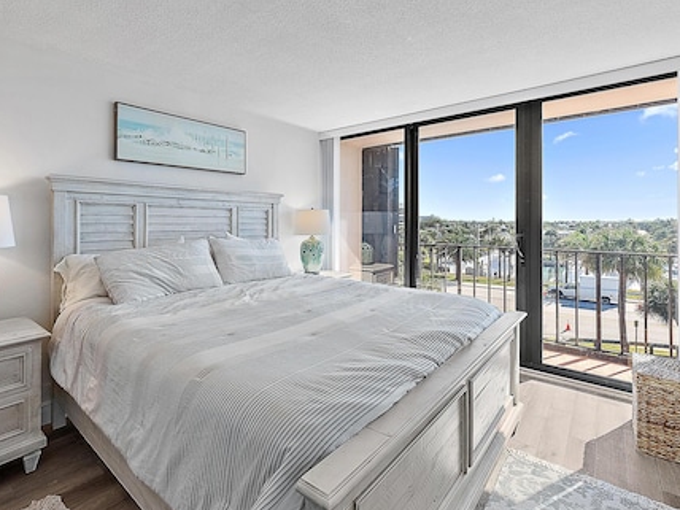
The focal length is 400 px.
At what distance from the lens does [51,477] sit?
1884 mm

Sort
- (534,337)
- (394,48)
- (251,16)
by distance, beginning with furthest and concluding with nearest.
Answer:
(534,337) → (394,48) → (251,16)

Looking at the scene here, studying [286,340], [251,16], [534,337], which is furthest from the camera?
[534,337]

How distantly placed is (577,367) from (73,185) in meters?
4.10

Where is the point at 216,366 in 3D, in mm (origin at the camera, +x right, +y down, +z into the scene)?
(-430, 375, 1337)

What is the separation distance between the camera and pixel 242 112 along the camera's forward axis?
11.9ft

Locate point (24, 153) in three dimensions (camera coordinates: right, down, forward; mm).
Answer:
(-1974, -634, 2176)

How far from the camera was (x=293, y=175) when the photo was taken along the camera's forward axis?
14.1 ft

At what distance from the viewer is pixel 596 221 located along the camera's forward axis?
351cm

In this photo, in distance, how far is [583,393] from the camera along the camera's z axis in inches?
130

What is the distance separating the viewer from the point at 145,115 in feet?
9.10

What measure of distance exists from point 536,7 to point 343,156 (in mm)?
2787

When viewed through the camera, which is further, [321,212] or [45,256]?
[321,212]

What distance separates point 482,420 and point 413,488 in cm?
82

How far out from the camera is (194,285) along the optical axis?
2.59 metres

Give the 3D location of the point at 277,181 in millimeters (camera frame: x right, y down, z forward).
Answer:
(-689, -783, 4074)

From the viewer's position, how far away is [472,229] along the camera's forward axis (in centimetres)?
404

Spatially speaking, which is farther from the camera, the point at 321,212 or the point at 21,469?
the point at 321,212

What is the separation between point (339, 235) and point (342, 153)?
979mm

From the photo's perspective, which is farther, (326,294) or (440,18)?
(326,294)

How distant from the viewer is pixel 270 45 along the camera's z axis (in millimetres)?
2322

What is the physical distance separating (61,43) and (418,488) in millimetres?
2969

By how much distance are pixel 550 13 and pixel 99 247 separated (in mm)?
3023
